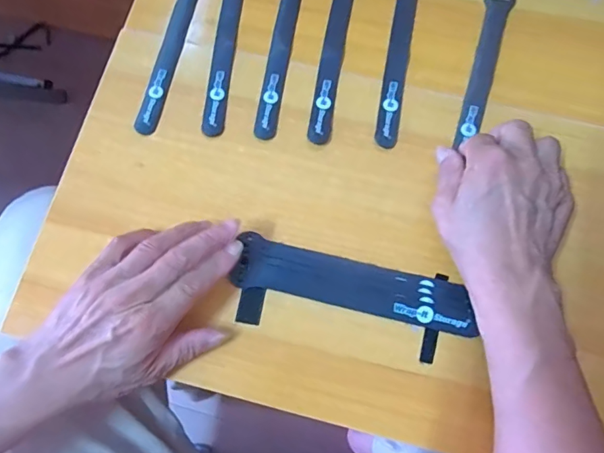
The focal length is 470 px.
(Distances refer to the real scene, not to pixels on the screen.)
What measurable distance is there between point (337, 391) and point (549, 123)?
296 millimetres

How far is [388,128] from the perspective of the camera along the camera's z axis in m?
0.422

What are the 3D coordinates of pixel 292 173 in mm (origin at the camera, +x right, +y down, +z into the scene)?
(-9, -46, 410)

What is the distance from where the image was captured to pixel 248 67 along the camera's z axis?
438mm

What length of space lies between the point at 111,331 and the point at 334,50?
317mm

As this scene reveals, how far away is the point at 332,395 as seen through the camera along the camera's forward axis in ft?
1.156

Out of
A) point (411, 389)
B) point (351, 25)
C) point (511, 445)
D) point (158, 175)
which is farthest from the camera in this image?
point (351, 25)

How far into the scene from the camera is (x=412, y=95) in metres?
0.435

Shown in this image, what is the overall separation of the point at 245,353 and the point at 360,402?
0.094 m

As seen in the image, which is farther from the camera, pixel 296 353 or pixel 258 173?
pixel 258 173

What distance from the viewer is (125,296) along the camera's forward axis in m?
0.316

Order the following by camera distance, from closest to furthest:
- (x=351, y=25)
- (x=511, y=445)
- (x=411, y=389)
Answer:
(x=511, y=445) → (x=411, y=389) → (x=351, y=25)

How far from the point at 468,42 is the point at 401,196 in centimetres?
16.8

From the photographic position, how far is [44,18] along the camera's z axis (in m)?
1.037

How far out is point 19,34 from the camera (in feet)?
3.429

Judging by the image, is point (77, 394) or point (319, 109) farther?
point (319, 109)

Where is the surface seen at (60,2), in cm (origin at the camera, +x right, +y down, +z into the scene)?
(-54.8, -50.7, 104.0)

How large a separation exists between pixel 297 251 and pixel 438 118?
0.574 ft

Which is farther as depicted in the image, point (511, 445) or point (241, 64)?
point (241, 64)

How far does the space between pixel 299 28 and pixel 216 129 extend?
13.3 centimetres

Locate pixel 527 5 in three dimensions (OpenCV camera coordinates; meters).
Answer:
(0.213, -0.210, 0.467)

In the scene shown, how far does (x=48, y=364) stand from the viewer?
303 millimetres

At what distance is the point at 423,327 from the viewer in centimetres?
37.2
